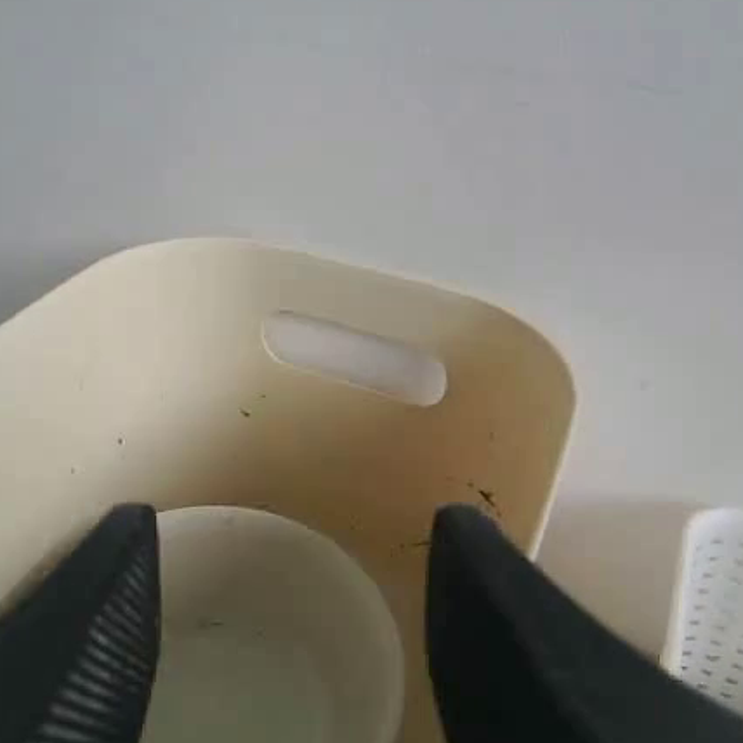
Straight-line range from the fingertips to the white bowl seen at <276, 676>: 22 cm.
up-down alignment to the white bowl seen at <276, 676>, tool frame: Down: 16 cm.
